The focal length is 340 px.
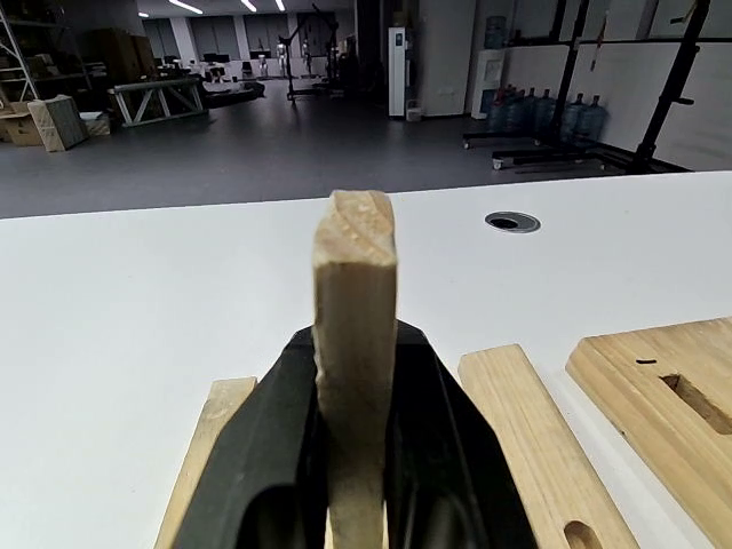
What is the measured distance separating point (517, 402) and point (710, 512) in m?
0.077

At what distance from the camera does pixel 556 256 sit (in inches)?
11.62

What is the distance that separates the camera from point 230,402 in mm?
170

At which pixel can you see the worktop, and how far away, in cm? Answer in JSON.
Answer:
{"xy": [136, 297], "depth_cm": 26.5}

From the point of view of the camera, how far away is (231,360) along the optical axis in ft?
0.686

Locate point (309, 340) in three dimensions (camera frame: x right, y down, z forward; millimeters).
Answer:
(-13, 9, 78)

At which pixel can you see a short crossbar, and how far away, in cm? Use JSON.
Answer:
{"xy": [355, 275], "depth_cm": 5.2}

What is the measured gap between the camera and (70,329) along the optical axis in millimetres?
238

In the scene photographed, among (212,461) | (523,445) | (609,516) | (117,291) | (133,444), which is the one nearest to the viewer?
(212,461)

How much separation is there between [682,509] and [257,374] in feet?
0.666

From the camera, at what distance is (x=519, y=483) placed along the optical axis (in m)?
0.127

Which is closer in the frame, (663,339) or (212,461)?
(212,461)

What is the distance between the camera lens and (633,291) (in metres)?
0.255

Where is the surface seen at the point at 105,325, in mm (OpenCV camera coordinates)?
(-180, 18, 241)

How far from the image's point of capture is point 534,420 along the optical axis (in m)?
0.146

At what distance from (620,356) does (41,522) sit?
27.2 cm

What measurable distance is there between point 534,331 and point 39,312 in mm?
350

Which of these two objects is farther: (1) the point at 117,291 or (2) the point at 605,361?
(1) the point at 117,291

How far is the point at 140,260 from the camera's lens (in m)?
0.310
